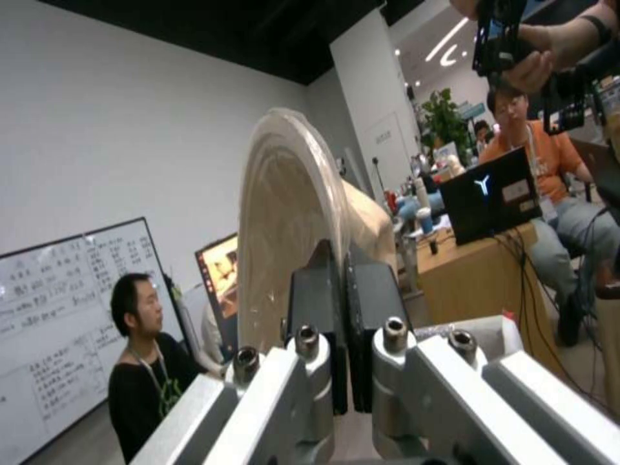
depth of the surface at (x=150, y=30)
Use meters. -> 3.31 meters
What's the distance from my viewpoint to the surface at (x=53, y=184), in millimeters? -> 2249 millimeters
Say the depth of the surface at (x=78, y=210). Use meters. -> 2.35 meters
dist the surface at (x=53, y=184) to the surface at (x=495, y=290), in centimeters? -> 283 centimeters
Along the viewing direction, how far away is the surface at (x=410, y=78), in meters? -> 5.61 meters
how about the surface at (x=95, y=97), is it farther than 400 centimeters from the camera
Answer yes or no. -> no
